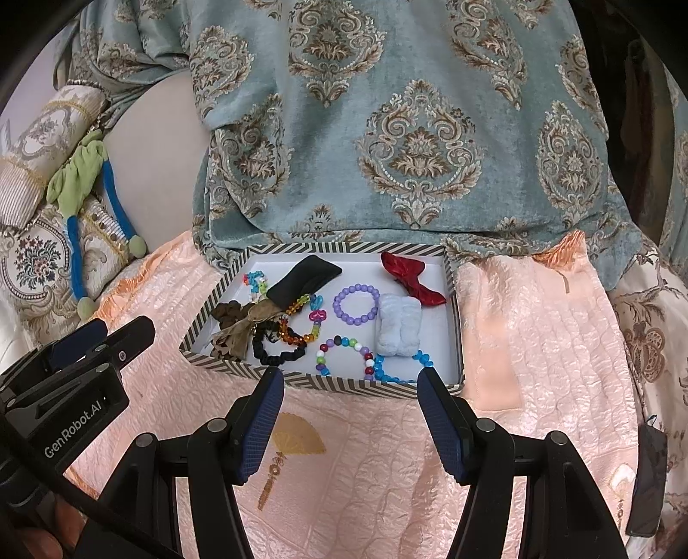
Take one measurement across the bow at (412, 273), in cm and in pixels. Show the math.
Physical size ≈ 9.3 cm
Edge pixels: (393, 253), (441, 304)
Size in the image = √((441 - 393)² + (304 - 253)²) = 70 px
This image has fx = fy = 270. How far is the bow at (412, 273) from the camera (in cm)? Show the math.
Distance from the camera = focal length × physical size / size in the image = 270 × 9.3 / 70 = 35.9 cm
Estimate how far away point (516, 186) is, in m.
0.335
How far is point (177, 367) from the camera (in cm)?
30.5
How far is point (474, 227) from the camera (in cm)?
39.8
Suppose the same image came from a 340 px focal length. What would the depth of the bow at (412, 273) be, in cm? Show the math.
Distance from the camera = focal length × physical size / size in the image = 340 × 9.3 / 70 = 45.2 cm
